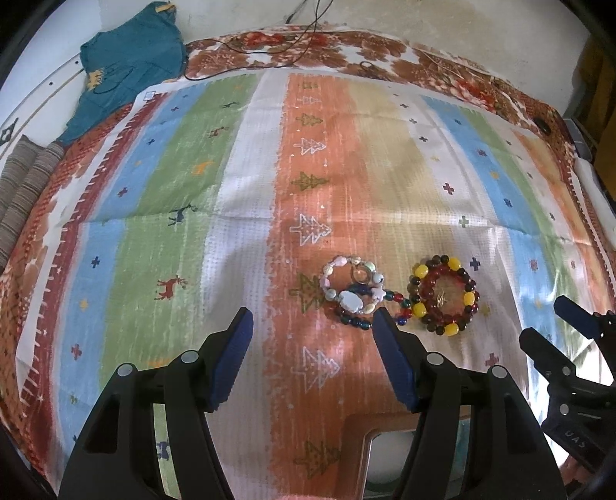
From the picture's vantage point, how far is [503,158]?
35.6cm

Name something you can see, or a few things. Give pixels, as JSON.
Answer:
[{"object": "brown floral spread", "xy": [347, 50]}, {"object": "teal garment", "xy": [131, 65]}, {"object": "dark blue-and-green glass bead bracelet", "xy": [365, 325]}, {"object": "pale shell-and-stone bracelet", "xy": [352, 279]}]

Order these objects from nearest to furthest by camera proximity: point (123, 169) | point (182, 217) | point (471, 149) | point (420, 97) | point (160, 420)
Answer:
point (160, 420)
point (182, 217)
point (123, 169)
point (471, 149)
point (420, 97)

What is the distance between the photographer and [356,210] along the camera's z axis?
0.254 meters

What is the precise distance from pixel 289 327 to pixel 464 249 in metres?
0.214

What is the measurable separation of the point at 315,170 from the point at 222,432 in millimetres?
291

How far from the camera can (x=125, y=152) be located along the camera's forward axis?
0.295 meters

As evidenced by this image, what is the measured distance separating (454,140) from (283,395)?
466 mm

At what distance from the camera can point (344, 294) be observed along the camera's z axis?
0.669 ft

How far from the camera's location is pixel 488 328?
196mm

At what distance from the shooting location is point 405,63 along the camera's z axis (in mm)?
490

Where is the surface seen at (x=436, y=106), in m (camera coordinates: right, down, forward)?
(0.285, -0.338, 0.412)

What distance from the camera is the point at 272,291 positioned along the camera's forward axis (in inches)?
8.13

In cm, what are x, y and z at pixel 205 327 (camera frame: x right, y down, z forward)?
(-9.3, 6.4, 18.5)

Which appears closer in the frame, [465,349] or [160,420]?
[160,420]

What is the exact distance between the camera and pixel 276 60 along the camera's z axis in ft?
1.498

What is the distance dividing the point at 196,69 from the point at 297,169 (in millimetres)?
519

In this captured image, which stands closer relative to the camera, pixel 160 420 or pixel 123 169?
pixel 160 420
